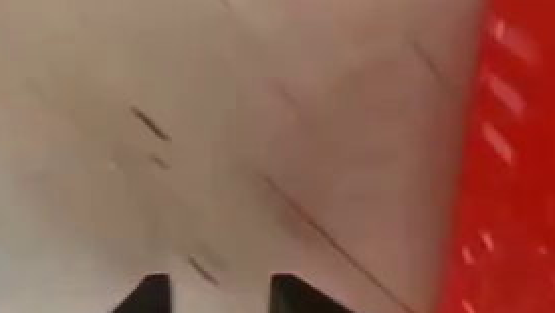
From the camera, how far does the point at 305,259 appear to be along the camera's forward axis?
111 millimetres

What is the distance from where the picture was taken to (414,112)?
104mm

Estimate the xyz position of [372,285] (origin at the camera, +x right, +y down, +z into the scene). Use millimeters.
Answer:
(16, 23, 117)

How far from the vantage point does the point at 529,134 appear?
91 mm

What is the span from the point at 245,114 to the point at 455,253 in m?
0.04

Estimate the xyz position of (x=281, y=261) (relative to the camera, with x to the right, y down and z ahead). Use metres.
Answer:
(0.000, 0.018, 0.110)

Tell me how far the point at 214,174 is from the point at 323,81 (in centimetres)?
2.1

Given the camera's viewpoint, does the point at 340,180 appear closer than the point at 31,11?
No

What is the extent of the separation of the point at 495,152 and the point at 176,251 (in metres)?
0.05

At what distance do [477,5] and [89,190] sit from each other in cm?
6.2

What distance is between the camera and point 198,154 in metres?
0.10

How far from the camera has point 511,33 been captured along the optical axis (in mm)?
94

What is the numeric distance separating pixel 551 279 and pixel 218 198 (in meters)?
0.05

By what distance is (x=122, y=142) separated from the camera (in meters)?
0.09

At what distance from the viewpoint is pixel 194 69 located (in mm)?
92

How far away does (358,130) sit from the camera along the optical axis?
10.3cm

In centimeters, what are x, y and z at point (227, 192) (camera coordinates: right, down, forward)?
(-0.8, 0.6, 10.2)

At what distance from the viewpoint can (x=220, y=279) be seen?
109 millimetres

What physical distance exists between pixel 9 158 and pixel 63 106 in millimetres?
11
